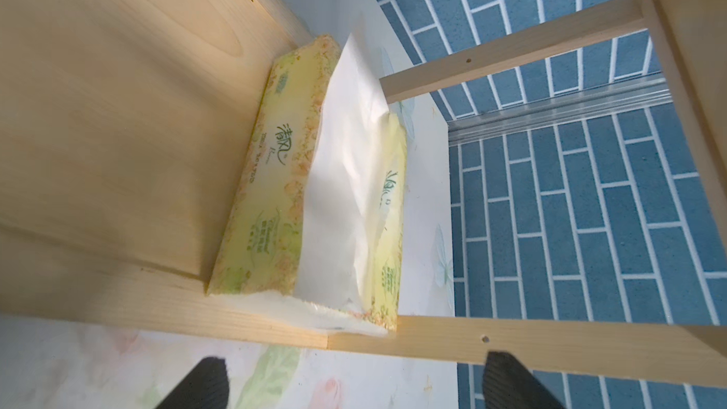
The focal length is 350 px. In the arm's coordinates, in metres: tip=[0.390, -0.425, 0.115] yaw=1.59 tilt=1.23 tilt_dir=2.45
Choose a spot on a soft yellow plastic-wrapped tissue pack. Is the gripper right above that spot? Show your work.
Soft yellow plastic-wrapped tissue pack: at (258, 263)
Going straight down, the gripper lands at: (152, 338)
Offset right in the picture: about 0.011 m
Offset up in the picture: about 0.026 m
Picture right, in the arm's axes = (cos(yaw), sin(yaw)) = (cos(1.59), sin(1.59)) = (-0.019, 1.000)
Picture up, in the arm's axes = (-sin(yaw), cos(yaw)) = (-1.000, -0.019)
Move = offset right * picture right + offset up * picture up = 0.011 * (-0.019, 1.000) + 0.026 * (-1.000, -0.019) = (-0.026, 0.011) m
Target = tip + move = (0.390, -0.425) + (-0.026, 0.011) = (0.364, -0.414) m
Length of the move = sqrt((-0.026)^2 + 0.011^2) = 0.028 m
Lined up (within 0.02 m)? 0.028 >= 0.02, so no
